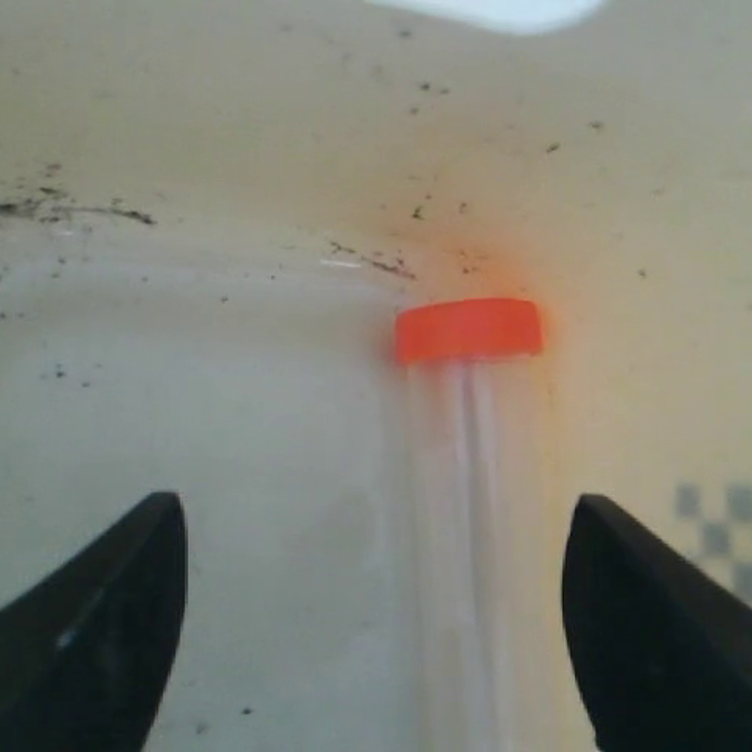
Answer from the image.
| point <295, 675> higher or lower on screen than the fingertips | lower |
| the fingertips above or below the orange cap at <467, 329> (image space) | below |
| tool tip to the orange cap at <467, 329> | 7.5cm |
